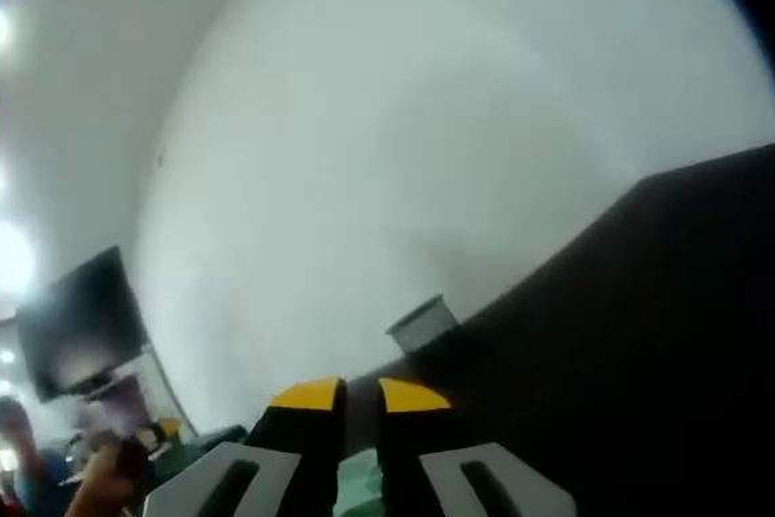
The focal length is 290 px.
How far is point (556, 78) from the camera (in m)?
0.390
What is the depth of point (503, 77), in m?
0.453
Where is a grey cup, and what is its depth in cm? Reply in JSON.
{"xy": [423, 322], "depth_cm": 32.7}
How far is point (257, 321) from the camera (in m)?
0.994
